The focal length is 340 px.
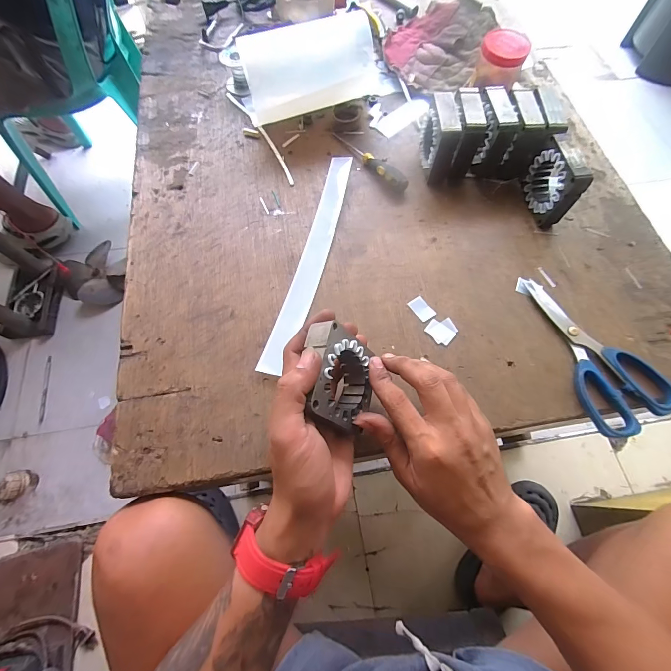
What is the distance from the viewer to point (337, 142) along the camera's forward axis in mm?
487

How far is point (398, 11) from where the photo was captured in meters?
0.602

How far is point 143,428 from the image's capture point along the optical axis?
338 millimetres

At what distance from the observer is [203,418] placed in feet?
1.117

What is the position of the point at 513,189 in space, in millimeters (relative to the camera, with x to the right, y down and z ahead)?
(233, -191, 450)

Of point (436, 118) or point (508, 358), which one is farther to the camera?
point (436, 118)

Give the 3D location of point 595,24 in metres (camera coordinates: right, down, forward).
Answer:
(1.326, -1.590, 1.761)

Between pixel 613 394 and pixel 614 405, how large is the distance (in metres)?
0.011

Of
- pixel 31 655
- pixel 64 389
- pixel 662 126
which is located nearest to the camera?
pixel 31 655

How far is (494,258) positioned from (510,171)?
5.40 inches

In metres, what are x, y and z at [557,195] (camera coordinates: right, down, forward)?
(0.251, -0.158, 0.389)

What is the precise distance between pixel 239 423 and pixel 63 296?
1.122 m

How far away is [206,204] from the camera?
441 mm

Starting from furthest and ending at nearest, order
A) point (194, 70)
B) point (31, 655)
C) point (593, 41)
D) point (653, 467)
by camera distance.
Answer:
point (593, 41)
point (653, 467)
point (31, 655)
point (194, 70)

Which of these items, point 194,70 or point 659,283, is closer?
point 659,283

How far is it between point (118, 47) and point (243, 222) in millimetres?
896

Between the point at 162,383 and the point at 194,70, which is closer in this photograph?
the point at 162,383

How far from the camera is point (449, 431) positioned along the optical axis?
25.5cm

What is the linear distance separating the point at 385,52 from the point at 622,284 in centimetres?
47.3

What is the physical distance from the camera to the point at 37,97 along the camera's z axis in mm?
844

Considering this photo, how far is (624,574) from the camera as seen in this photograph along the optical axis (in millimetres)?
330

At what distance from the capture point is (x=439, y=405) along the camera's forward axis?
0.259 m

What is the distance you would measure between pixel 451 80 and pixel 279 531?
635 mm
